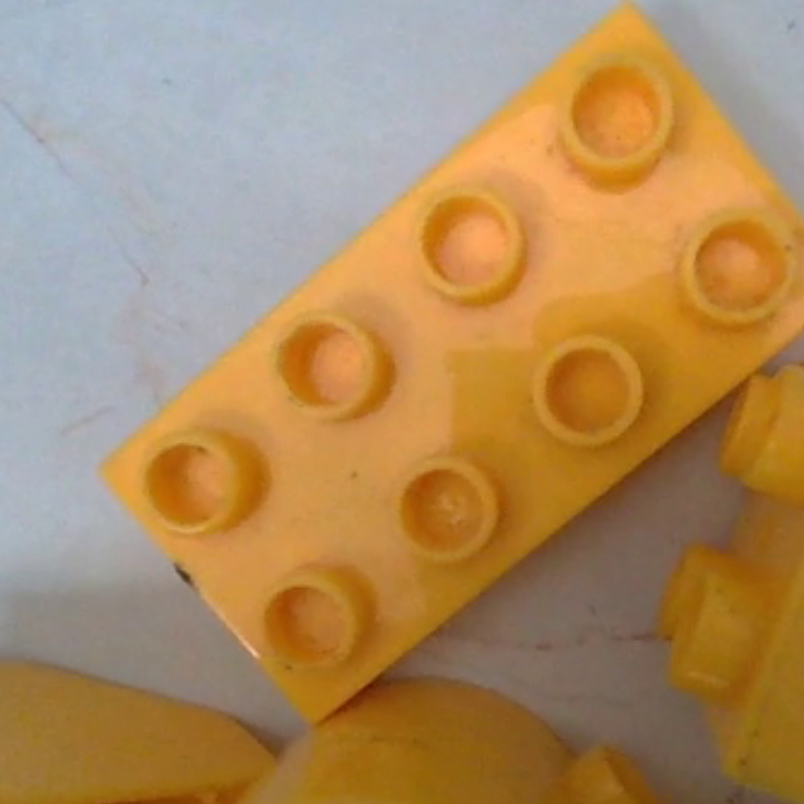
Not the length, the width: how wide is the yellow lego brick at [603, 258], in metres? Answer: 0.031
Estimate the actual length of the yellow lego brick at [603, 258]. Give it in metres. Answer: 0.063
